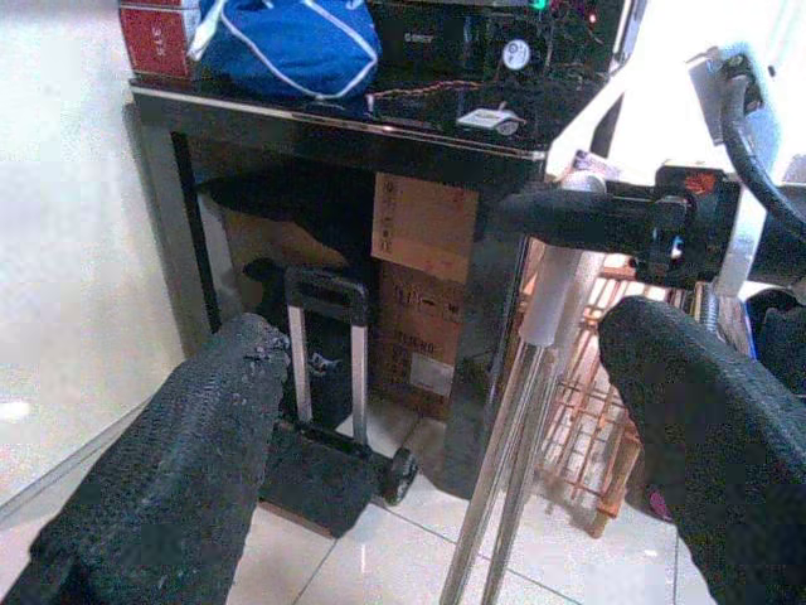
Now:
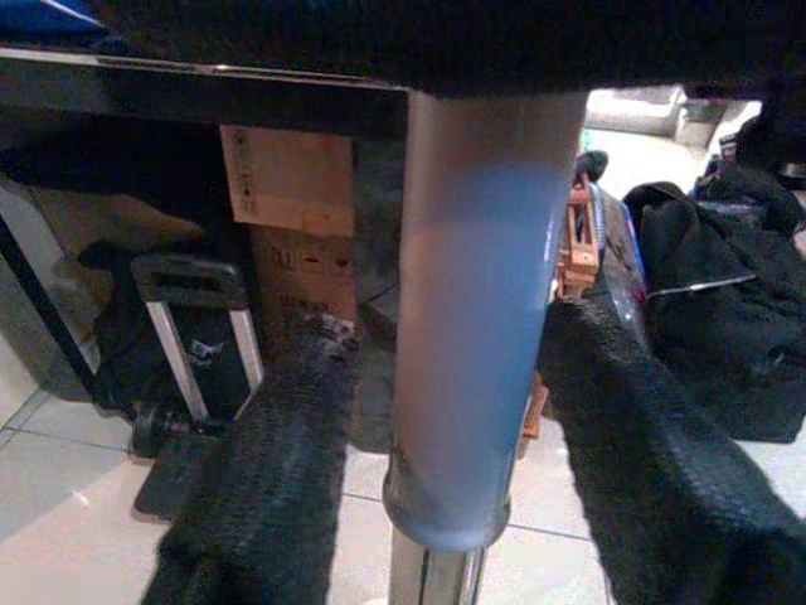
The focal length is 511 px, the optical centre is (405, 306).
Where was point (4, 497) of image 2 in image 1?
hidden
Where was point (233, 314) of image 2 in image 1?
[354, 330]
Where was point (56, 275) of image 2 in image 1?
[222, 283]
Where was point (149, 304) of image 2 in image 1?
[290, 308]
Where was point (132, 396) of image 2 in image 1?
hidden
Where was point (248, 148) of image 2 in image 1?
[395, 196]
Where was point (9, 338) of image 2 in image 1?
[179, 324]
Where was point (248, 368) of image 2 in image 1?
[355, 382]
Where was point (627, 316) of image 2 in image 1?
hidden
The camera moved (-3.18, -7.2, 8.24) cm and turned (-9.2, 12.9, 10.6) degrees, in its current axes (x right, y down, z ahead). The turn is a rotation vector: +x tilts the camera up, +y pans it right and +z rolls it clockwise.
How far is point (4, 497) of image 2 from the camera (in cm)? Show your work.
Same point in image 1: hidden, so can't triangulate
Depth ≈ 85.9 cm
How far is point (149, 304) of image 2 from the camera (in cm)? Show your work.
Same point in image 1: (290, 308)
Lens distortion: small
With the camera's turn undone = (290, 308) rotated by (9.2, -12.9, -10.6) degrees = (154, 257)
Shift in y = 257 - 304 = -47 px
Pixels from centre = 257 - 306 = -49 px
Depth = (focal length * move down - pixels from centre * move ahead) / shift = (511 * (-7.2) - (-49) * 8.24) / (-47) = (-3679.2 - (-403.76)) / (-47) = -3275.44 / (-47) = 69.7 cm
